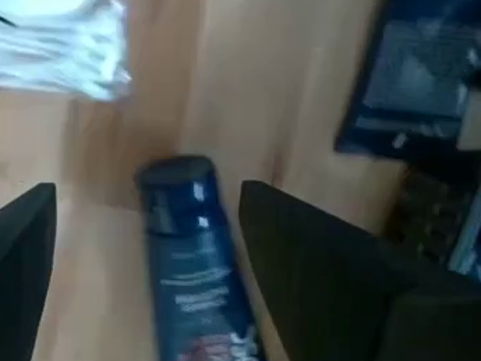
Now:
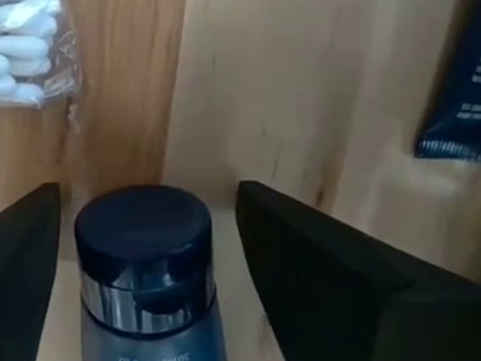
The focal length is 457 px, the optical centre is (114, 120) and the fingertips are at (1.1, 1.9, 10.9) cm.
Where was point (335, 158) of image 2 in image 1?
[284, 150]
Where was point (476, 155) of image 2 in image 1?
[369, 153]
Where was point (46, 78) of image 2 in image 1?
[112, 85]
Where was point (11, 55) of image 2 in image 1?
[95, 70]
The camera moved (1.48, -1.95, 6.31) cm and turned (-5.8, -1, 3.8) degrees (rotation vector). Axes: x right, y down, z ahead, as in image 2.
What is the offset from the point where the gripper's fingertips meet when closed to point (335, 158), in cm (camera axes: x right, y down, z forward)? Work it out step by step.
Match in image 1: (284, 150)
Lens distortion: small
Without the rotation = (284, 150) rotated by (5.8, 1, -3.8) degrees = (293, 92)
Parallax in y = 92 − 158 = -66 px
Pixels from centre = 92 − 120 = -28 px
Depth = (focal length × move down − pixels from centre × move ahead) ÷ parallax = (457 × (-1.95) − (-28) × 6.31) ÷ (-66) = (-891.15 − (-176.68)) ÷ (-66) = -714.47 ÷ (-66) = 10.8 cm
Right of the camera = (x − centre x) × depth ÷ focal length = (335 − 114) × 10.8 ÷ 457 = 5.2 cm
Down from the camera = (y − centre y) × depth ÷ focal length = (158 − 120) × 10.8 ÷ 457 = 0.9 cm
Offset = (right, down, depth) − fingertips = (5.2, 0.9, 10.8) − (1.1, 1.9, 10.9) = (4.1, -1.0, -0.1) cm
Between the fingers? maybe
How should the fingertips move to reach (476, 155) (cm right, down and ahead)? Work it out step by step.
Match in image 1: (369, 153)
Lens distortion: small
Without the rotation = (369, 153) rotated by (5.8, 1, -3.8) degrees = (380, 89)
Parallax in x = 380 − 476 = -96 px
Pixels from centre = 380 − 114 = 266 px
Depth = (focal length × move right − pixels from centre × move ahead) ÷ parallax = (457 × 1.48 − 266 × 6.31) ÷ (-96) = (676.36 − 1678.46) ÷ (-96) = -1002.1 ÷ (-96) = 10.4 cm
Right of the camera = (x − centre x) × depth ÷ focal length = (476 − 114) × 10.4 ÷ 457 = 8.2 cm
Down from the camera = (y − centre y) × depth ÷ focal length = (155 − 120) × 10.4 ÷ 457 = 0.8 cm
Offset = (right, down, depth) − fingertips = (8.2, 0.8, 10.4) − (1.1, 1.9, 10.9) = (7.1, -1.1, -0.5) cm
Between the fingers? no
